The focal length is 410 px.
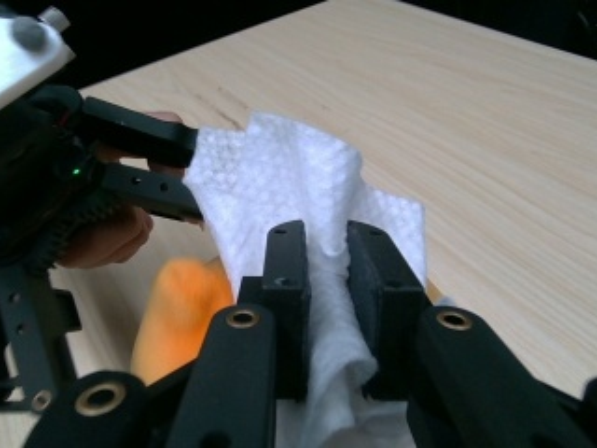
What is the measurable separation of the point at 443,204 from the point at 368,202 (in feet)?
0.571

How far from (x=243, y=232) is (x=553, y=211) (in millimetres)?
252

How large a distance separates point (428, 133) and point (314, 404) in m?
0.319

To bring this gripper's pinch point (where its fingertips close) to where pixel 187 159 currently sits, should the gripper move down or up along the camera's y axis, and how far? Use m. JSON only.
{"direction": "up", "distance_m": 0.030}

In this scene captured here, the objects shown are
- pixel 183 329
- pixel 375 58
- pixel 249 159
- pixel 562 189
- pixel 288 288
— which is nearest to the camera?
pixel 288 288

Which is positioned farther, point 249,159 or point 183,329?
point 249,159

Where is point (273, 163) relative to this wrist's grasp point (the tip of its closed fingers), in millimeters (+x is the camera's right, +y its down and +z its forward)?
(-13, -26, 18)

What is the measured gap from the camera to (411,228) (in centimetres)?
14.2

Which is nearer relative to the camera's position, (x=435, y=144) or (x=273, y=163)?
(x=273, y=163)

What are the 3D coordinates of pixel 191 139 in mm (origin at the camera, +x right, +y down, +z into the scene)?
(-38, -30, 144)

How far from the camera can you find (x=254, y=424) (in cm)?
4.7

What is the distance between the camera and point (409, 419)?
0.073 meters

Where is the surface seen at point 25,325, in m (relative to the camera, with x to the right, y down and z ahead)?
(-0.087, 0.032, 0.125)

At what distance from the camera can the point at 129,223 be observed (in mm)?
176

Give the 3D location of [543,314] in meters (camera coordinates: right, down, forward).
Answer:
(0.136, 0.050, 0.230)

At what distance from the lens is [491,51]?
0.449 m

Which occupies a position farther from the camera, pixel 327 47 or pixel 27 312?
pixel 327 47

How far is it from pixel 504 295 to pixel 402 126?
0.181m

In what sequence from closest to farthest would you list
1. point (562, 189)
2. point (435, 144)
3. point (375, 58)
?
point (562, 189) → point (435, 144) → point (375, 58)

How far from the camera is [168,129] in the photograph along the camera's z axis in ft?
0.472

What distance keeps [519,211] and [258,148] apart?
22.4cm

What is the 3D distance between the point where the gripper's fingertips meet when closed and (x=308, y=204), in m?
0.013

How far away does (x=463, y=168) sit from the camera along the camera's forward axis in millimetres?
318

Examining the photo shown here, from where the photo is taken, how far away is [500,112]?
0.367 m

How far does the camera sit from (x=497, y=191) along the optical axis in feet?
0.981

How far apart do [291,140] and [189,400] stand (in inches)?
3.87

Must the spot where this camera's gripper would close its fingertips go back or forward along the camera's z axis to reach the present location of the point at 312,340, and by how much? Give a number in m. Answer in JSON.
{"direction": "back", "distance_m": 0.031}
